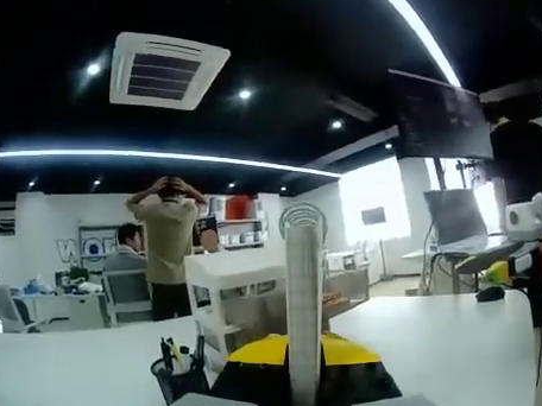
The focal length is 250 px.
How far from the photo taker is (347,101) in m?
3.256

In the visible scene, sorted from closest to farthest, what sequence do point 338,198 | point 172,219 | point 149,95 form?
point 172,219
point 149,95
point 338,198

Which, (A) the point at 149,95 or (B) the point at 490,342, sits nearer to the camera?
(B) the point at 490,342

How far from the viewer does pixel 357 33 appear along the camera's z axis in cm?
199.7

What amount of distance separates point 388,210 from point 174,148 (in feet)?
13.647

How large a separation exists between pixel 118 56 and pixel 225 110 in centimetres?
193.0

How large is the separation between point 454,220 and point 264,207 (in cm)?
525.4

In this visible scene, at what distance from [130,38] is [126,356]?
5.942 ft

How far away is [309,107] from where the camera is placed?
336.5 centimetres

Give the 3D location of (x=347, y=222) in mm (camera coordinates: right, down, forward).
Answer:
(1660, 423, 5271)

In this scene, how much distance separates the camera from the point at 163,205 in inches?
69.27

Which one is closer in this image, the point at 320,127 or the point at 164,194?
the point at 164,194

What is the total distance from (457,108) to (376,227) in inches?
168.54

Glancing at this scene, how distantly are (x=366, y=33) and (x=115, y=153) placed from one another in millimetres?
3382

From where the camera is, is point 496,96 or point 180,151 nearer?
point 496,96

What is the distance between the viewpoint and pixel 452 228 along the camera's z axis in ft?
2.476

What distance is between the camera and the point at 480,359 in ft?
0.805

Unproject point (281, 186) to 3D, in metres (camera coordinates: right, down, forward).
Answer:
(0.244, -0.392, 6.166)

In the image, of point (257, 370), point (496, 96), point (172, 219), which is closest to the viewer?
point (257, 370)

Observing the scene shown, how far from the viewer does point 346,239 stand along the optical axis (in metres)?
5.207

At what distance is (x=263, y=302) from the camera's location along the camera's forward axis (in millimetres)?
379

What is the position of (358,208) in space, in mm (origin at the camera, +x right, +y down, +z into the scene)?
(1860, 106, 5143)

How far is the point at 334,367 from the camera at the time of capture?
74 millimetres
